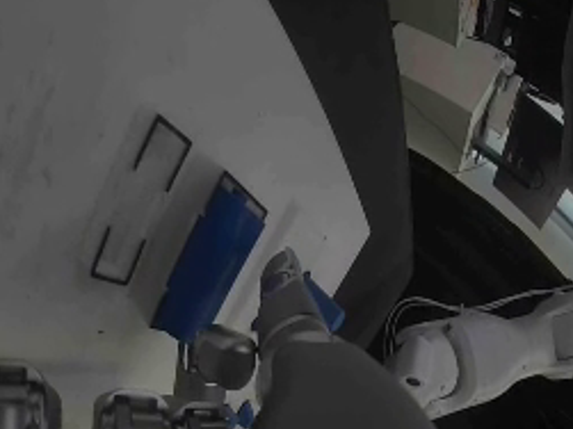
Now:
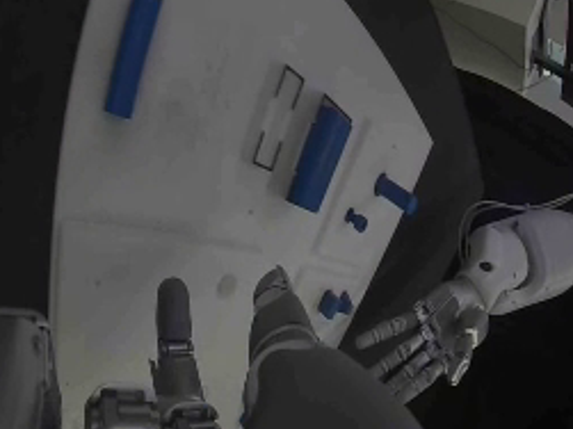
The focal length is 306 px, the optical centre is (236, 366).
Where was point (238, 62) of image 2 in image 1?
[75, 103]
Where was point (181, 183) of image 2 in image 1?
out of view
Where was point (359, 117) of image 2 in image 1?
[282, 204]
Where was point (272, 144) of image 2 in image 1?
[130, 244]
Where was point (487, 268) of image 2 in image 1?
[414, 383]
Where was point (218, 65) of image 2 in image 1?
[34, 106]
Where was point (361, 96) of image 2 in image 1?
[288, 174]
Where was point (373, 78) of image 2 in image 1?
[308, 151]
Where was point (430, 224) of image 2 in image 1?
[352, 318]
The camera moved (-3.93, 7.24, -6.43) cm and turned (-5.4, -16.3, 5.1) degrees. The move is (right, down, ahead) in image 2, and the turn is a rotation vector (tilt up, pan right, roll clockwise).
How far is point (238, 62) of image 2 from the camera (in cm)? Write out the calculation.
Match in image 1: (75, 103)
Lens distortion: too large to triangulate
Depth by eye ≈ 15.4 cm
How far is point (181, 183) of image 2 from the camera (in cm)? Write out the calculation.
Match in image 1: out of view, so can't triangulate
Depth by eye ≈ 18.0 cm
